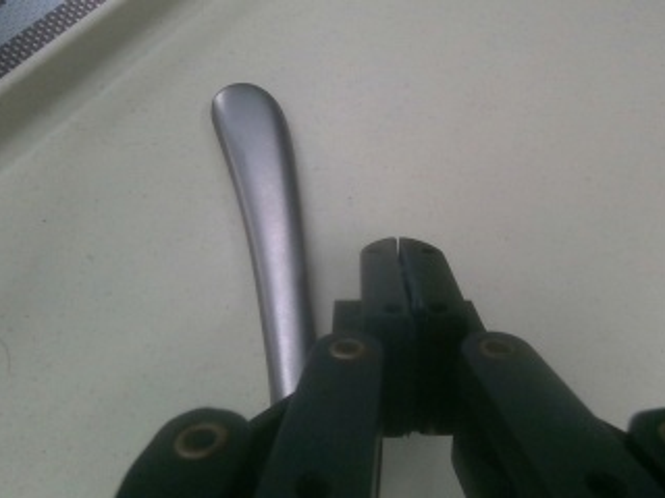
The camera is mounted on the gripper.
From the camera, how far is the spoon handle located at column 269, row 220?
11.7cm
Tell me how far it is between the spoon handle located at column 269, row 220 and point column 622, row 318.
10.0cm
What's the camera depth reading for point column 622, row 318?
12.1cm
